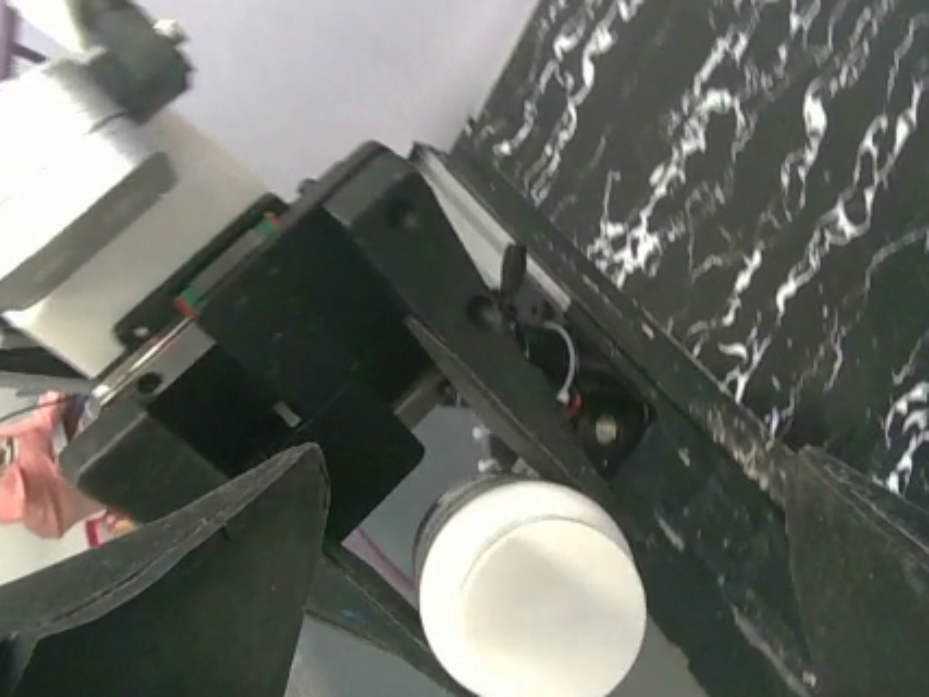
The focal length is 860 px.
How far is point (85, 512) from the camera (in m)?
1.419
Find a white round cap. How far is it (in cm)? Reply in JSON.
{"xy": [531, 597], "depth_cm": 17.2}
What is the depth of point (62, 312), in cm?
18.3
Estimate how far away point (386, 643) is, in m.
0.210
